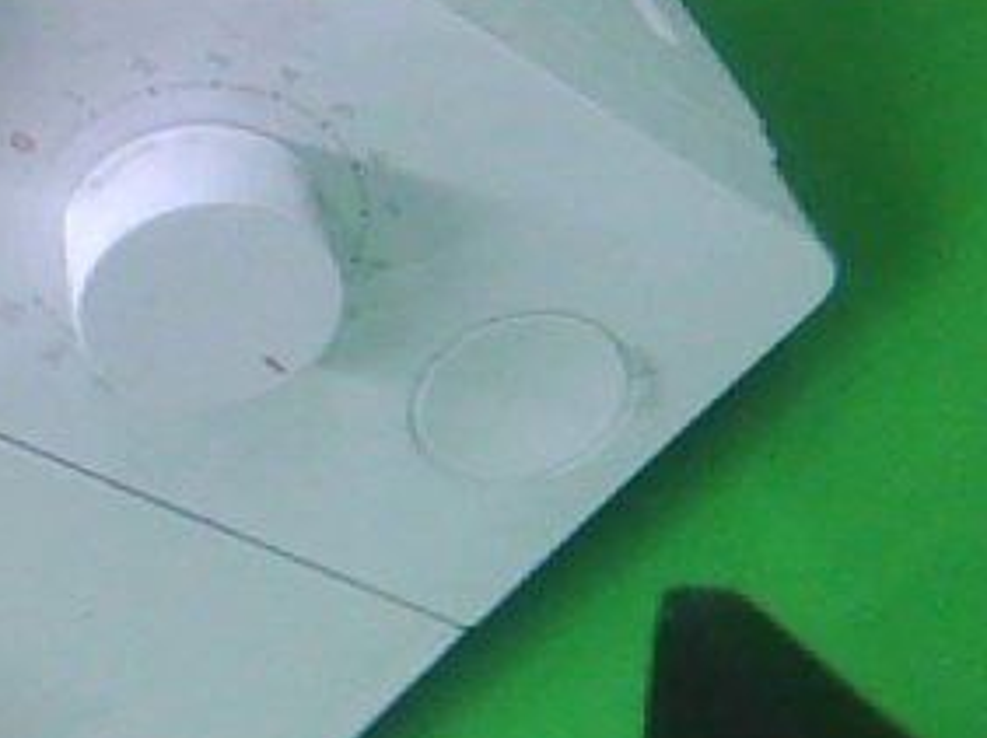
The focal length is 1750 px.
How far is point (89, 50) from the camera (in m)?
0.221
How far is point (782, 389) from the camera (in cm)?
29.3
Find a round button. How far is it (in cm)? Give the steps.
Location: (526, 393)
Endpoints: (414, 398), (631, 398)
Size in pixels = 631 − 414 = 217 px
Real size ≈ 3.4 cm
Depth = focal length × real size ÷ size in pixels = 1750 × 3.4 ÷ 217 = 27.4 cm
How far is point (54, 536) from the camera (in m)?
0.273
